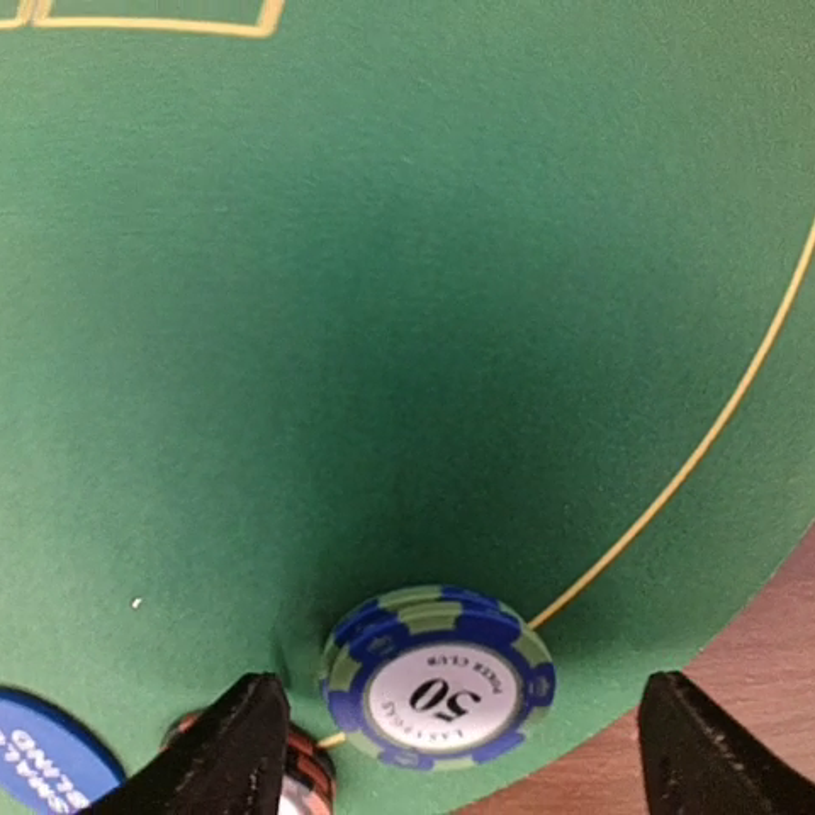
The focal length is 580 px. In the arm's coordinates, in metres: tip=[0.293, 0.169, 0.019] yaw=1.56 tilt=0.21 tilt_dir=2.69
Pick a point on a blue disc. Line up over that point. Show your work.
Blue disc: at (34, 751)
Where the gripper would land: (462, 711)
Error right in the picture ≈ -0.102 m
Error up in the picture ≈ -0.026 m
Picture right, in the arm's axes = (cos(yaw), sin(yaw)) = (cos(1.56), sin(1.56)) = (0.011, 1.000)
Picture up, in the arm's axes = (-sin(yaw), cos(yaw)) = (-1.000, 0.011)
Move = error right × picture right + error up × picture up = -0.102 × (0.011, 1.000) + (-0.026) × (-1.000, 0.011) = (0.025, -0.102) m
Target = tip + move = (0.293, 0.169) + (0.025, -0.102) = (0.318, 0.067) m
Distance to move = √(0.025² + (-0.102)²) = 0.105 m
Lined up to begin with (within 0.02 m)? 0.105 ≥ 0.02, so no
